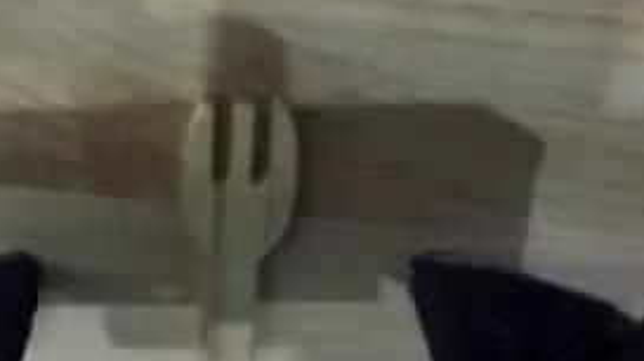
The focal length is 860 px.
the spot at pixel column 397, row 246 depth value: 20.6 cm
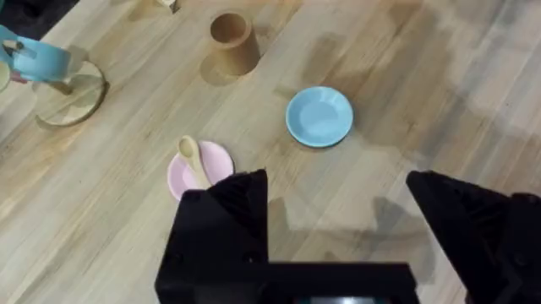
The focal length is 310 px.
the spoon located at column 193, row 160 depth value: 36.2 cm
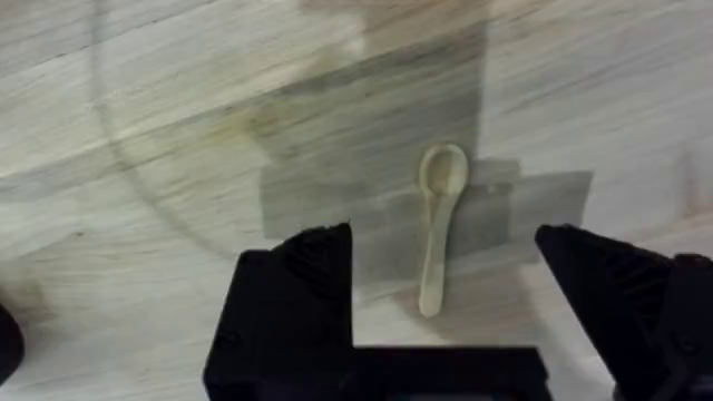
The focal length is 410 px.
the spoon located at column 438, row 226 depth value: 23.4 cm
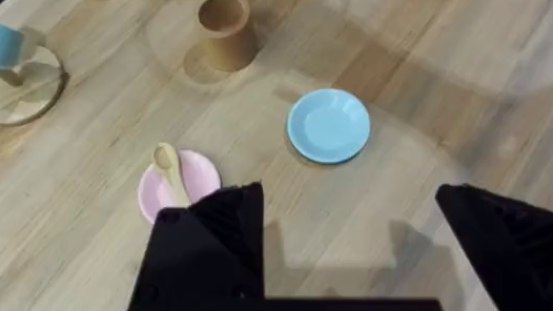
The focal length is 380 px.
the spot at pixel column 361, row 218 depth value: 35.0 cm
